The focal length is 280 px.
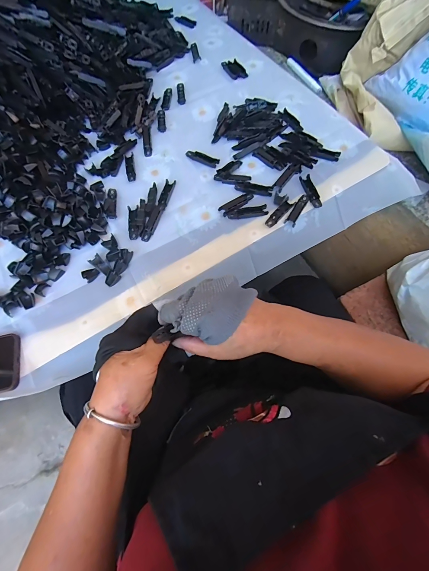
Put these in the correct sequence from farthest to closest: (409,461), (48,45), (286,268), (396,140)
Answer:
(286,268) → (396,140) → (48,45) → (409,461)

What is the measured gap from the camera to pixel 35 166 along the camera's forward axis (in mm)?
491

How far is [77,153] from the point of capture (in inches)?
20.73

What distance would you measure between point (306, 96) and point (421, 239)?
381 mm

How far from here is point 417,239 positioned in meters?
0.603

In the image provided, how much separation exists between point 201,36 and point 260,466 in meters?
0.864

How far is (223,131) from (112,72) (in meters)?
0.264

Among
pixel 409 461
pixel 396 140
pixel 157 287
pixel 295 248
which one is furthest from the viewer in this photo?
pixel 396 140

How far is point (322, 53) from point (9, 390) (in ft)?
3.183

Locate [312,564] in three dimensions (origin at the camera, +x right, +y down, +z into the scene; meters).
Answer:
(0.056, 0.160, 0.162)

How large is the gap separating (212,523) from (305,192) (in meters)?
0.454

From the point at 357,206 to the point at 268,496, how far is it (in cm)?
46.9

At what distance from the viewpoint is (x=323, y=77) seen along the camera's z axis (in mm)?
725

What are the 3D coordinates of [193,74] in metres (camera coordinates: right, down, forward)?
(-0.047, -0.463, 0.617)

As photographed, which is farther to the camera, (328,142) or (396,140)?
(396,140)

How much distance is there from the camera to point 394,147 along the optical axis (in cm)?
65.1

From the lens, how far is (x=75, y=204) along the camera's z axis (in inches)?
18.44

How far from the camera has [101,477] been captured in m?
0.261

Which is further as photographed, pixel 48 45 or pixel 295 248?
pixel 48 45

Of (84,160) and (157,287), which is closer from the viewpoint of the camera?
(157,287)

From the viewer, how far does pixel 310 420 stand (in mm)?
242

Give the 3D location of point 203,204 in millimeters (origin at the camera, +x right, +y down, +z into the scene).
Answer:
(-19, -137, 479)

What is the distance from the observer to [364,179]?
493 millimetres
